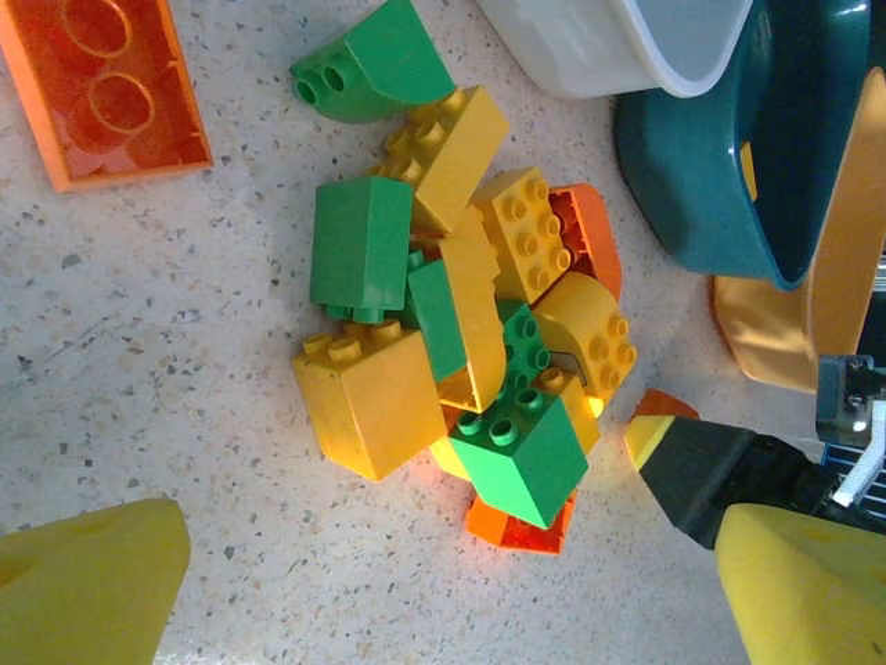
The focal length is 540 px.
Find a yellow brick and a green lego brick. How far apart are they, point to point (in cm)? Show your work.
Yellow brick: at (367, 387), depth ≈ 15.9 cm
Green lego brick: at (382, 69), depth ≈ 15.2 cm
Gap in the image plane ≈ 9.0 cm
Depth gap = 15.9 − 15.2 = 0.7 cm
Total distance = √(gap in the image plane² + depth gap²) = √(9.0² + 0.7²) = 9.0 cm
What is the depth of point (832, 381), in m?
0.267
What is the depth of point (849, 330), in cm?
44.3
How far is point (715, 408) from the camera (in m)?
0.421
